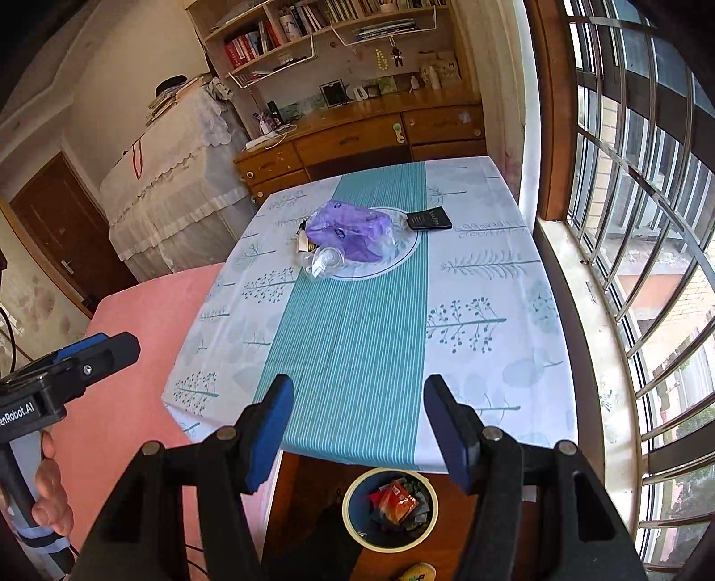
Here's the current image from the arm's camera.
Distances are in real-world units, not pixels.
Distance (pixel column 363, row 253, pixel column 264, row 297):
0.196 metres
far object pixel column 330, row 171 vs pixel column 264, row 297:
pixel column 330, row 171
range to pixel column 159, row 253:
1.519 metres
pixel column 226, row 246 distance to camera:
1.459 metres
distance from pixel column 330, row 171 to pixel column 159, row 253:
1.345 metres
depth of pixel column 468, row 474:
0.064 metres
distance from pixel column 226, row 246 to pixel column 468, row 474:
1.667 metres
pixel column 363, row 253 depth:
0.425 metres
